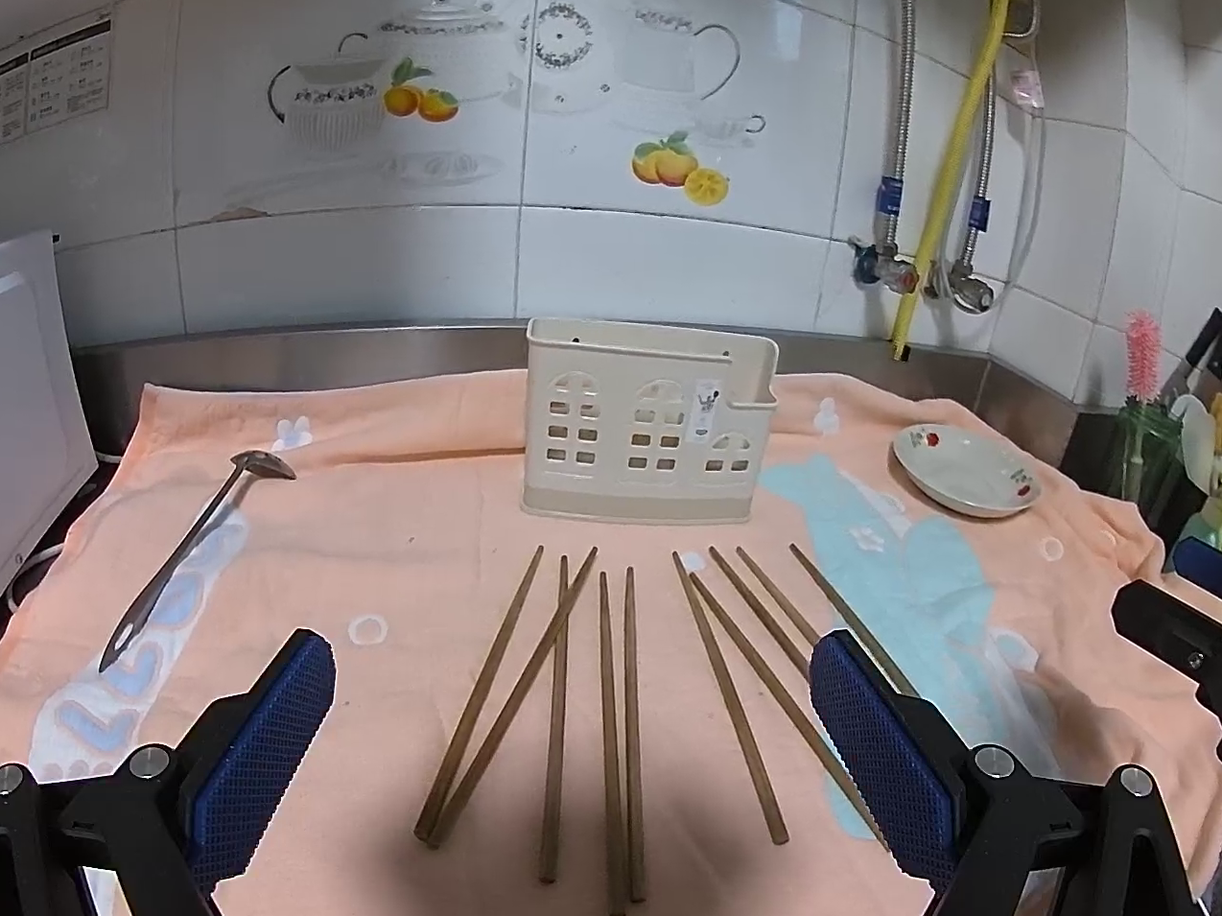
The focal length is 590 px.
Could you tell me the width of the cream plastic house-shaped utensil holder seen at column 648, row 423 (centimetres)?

roughly 18.6cm

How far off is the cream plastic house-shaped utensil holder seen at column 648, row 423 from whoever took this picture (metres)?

roughly 0.428m

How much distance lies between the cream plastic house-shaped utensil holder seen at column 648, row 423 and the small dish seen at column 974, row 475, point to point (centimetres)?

roughly 43.1cm

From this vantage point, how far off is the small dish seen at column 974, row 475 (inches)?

roughly 22.3in

